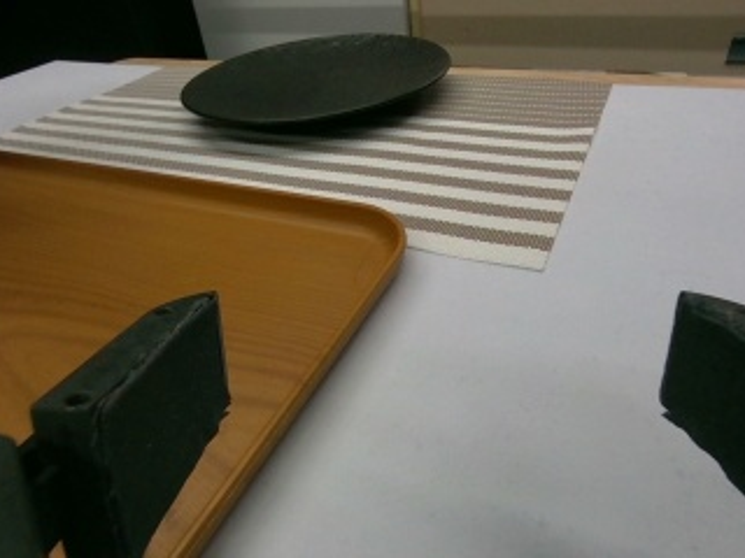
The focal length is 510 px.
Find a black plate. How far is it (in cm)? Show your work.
Pixel: (310, 80)
Opposite edges: (182, 101), (448, 57)
Apparent span = sqrt((448 - 182)**2 + (101 - 57)**2) = 270 px
True span ~ 20.3 cm
Distance = focal length * true span / apparent span = 510 * 20.3 / 270 = 38.3 cm
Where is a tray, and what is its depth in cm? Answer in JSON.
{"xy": [57, 245], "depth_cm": 25.5}
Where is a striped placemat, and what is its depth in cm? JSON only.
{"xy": [464, 159], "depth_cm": 30.0}
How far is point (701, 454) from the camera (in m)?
0.141
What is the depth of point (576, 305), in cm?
19.3
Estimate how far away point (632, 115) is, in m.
0.329
